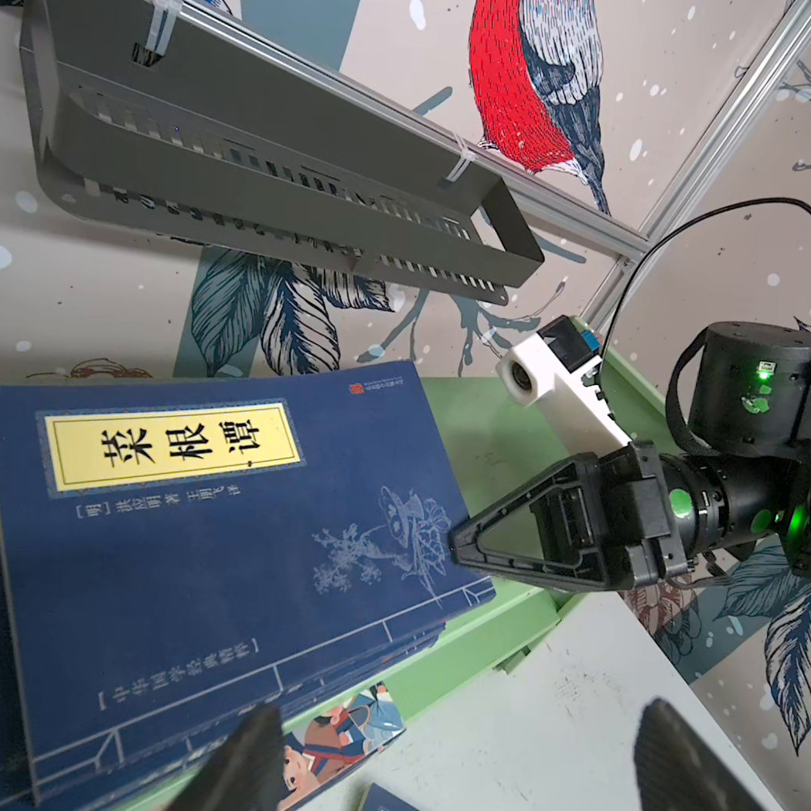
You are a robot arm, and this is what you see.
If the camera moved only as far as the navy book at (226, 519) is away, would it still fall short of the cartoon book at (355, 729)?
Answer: yes
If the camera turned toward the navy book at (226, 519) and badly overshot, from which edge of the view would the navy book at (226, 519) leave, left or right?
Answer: right
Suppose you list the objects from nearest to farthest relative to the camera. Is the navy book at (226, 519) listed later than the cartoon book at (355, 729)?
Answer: no
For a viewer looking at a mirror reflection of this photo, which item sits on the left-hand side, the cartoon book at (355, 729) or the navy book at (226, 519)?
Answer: the cartoon book
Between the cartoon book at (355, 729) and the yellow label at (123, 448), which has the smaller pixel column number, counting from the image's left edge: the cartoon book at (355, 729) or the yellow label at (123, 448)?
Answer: the yellow label
